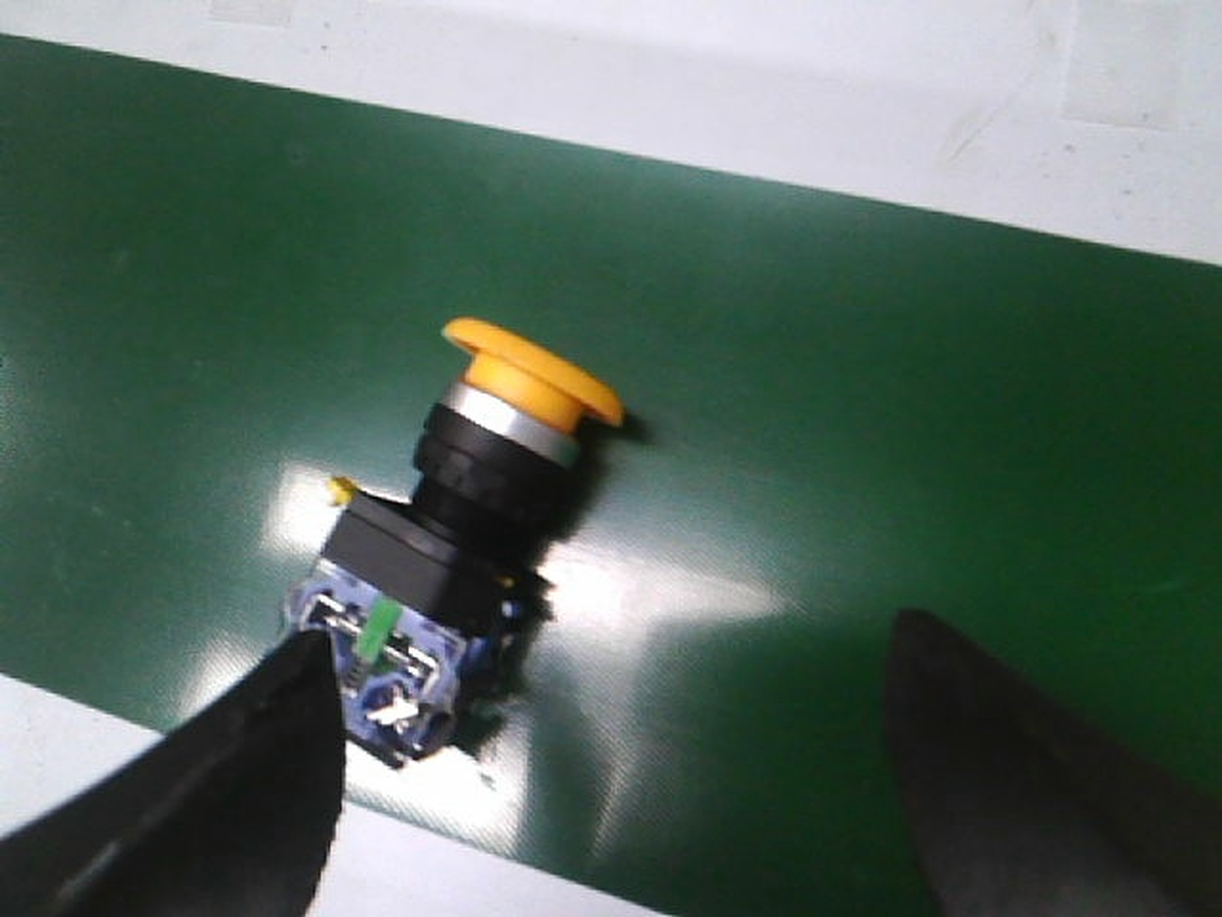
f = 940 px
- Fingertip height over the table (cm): 7.4
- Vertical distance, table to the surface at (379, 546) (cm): 3.6
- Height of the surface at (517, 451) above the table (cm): 3.1
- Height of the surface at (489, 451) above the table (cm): 3.3
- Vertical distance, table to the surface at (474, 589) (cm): 3.0
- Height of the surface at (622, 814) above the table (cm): 0.0
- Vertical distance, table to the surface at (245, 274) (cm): 0.0
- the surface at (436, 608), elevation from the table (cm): 3.5
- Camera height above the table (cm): 19.4
